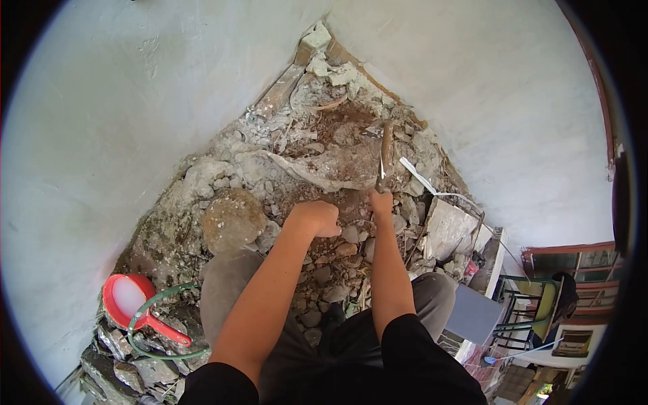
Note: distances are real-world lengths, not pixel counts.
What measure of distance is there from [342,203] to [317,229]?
357 mm

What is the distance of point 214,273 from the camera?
0.293 metres

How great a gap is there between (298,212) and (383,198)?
308mm

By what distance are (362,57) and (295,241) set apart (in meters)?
0.703

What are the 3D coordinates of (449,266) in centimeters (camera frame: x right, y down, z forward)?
(59.3, 26.7, 72.4)

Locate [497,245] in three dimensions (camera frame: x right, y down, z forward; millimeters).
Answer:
(1029, 229, 792)

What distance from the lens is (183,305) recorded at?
50.5 cm

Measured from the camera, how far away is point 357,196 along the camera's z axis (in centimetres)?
66.2

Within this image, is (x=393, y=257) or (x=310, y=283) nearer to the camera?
(x=393, y=257)

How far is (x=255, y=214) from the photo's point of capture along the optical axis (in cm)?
52.0

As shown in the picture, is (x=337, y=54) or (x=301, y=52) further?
(x=337, y=54)

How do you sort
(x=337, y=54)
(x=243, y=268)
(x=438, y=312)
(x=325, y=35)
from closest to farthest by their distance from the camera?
(x=243, y=268), (x=438, y=312), (x=325, y=35), (x=337, y=54)

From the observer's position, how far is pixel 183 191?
1.733 feet

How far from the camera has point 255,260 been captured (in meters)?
0.323

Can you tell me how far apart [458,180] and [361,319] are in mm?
767

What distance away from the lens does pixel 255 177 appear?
1.965 feet

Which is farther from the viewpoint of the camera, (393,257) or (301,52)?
(301,52)

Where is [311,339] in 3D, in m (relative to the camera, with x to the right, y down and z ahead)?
(-0.004, 0.488, 0.636)

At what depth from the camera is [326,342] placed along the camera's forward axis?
552mm

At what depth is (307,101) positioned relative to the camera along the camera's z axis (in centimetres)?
74.2

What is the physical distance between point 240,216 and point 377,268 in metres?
0.345

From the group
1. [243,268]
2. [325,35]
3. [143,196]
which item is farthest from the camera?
[325,35]

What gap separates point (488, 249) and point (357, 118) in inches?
39.50
